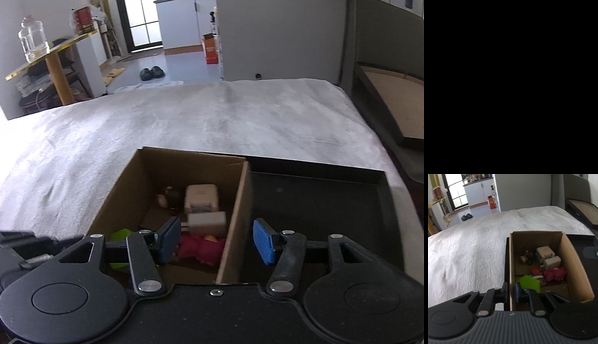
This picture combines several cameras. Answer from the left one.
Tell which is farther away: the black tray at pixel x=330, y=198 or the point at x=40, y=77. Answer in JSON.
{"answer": "point at x=40, y=77"}

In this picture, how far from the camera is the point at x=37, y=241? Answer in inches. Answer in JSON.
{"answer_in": 5.9}

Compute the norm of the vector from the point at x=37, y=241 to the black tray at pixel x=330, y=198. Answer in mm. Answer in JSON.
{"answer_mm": 377}

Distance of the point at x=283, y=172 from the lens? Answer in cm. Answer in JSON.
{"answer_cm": 35.0}

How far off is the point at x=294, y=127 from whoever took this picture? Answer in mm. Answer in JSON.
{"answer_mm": 452}

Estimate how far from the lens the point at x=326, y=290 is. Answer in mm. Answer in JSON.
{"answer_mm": 51}

